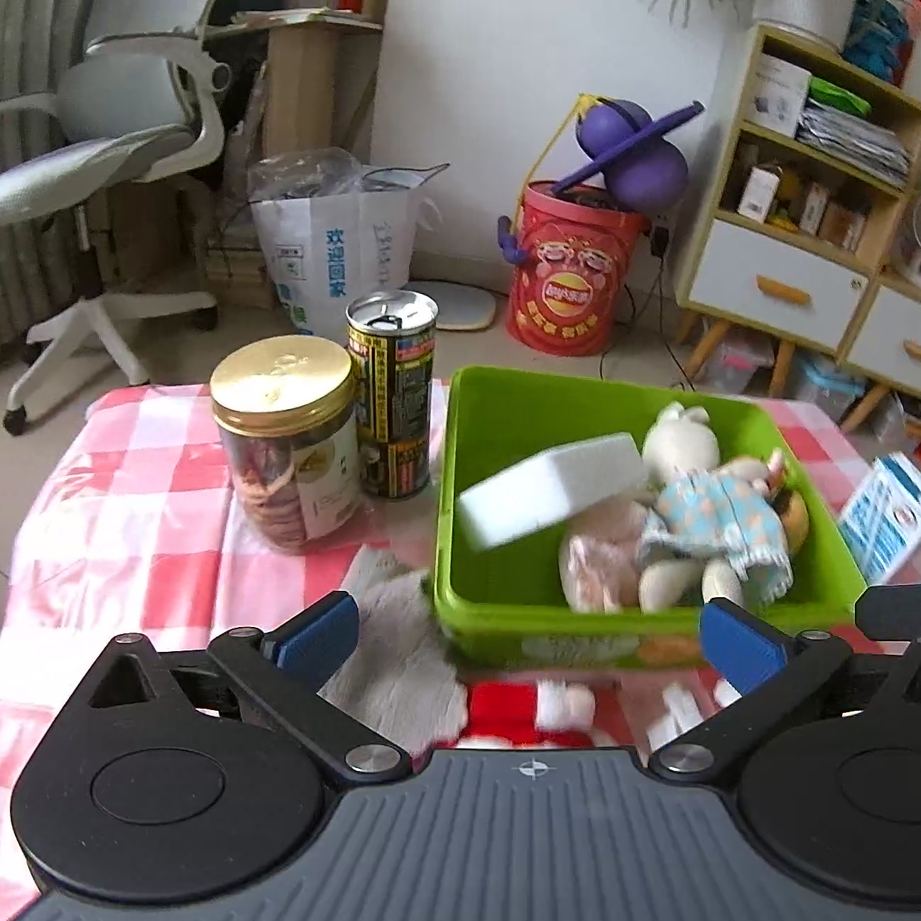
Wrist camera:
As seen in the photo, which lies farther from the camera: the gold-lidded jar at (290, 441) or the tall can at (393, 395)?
The tall can

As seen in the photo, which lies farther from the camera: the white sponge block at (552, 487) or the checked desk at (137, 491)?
The checked desk

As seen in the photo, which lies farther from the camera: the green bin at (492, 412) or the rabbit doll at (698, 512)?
The green bin

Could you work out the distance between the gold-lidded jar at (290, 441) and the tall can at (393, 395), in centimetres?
Approximately 7 cm

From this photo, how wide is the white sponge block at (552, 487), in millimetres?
Approximately 34 mm

